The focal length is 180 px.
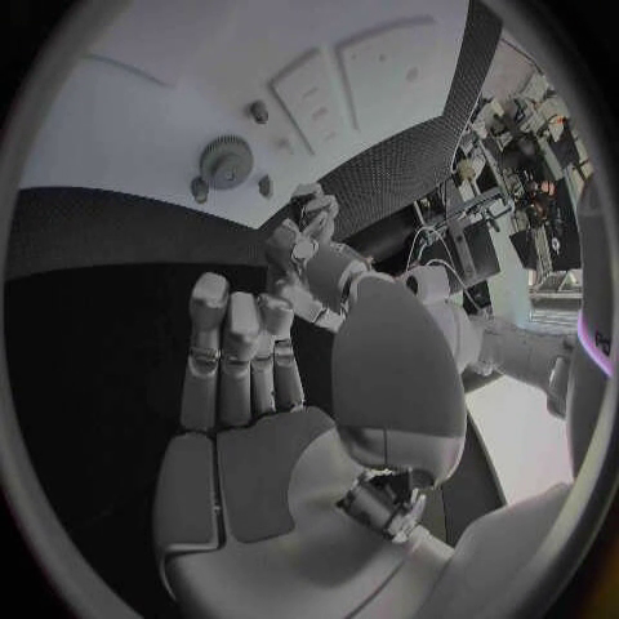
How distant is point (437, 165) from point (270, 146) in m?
0.427

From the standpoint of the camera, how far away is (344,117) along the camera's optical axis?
6.19 inches

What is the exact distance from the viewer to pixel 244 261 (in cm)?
46.7

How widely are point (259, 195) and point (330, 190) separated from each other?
0.479ft

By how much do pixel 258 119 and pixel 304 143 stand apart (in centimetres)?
8.4

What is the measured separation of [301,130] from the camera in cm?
15.9

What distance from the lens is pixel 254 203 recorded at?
0.258m

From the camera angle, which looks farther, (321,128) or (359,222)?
(359,222)

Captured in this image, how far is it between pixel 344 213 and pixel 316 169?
0.218 meters

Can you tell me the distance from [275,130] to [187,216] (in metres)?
0.158

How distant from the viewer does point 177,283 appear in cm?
31.4

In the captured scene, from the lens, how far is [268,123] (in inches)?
5.50

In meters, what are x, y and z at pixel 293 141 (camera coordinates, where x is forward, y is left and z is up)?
(0.173, 0.014, 0.162)

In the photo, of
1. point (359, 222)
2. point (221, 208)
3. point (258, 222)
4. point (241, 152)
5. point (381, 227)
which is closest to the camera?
point (241, 152)

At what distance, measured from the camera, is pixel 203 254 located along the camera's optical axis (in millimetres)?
329

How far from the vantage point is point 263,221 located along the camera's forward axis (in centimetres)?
31.8

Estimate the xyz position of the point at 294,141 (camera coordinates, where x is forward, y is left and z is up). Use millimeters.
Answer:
(175, 12, 164)

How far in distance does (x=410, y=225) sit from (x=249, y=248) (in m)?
1.152

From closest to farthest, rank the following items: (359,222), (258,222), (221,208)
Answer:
(221,208)
(258,222)
(359,222)

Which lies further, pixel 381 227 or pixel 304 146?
pixel 381 227

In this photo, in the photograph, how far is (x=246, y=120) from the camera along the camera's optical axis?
0.127 metres

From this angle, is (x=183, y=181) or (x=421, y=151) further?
(x=421, y=151)

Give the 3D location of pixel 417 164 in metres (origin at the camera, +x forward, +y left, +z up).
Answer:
(0.293, -0.255, 0.262)
